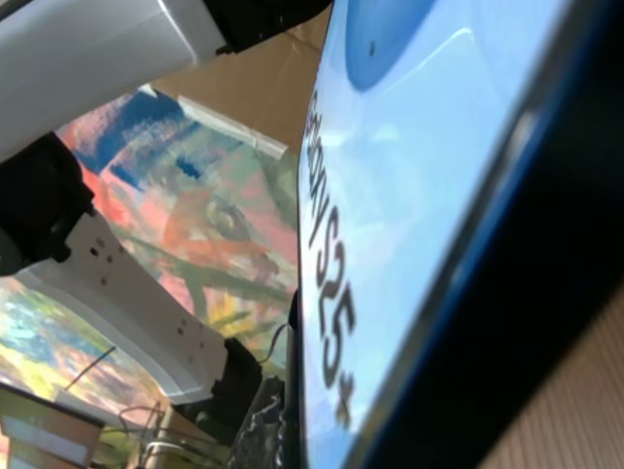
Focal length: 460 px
which nearer point (x=10, y=214) vs point (x=192, y=201)	point (x=10, y=214)
d(point (x=201, y=382), point (x=10, y=214))	21.3 centimetres
measured depth of point (x=218, y=308)	127.1 centimetres
depth of point (x=262, y=225)	106.6 centimetres
point (x=201, y=382) depth	39.8 centimetres
distance from camera to point (x=3, y=417)	151.2 centimetres
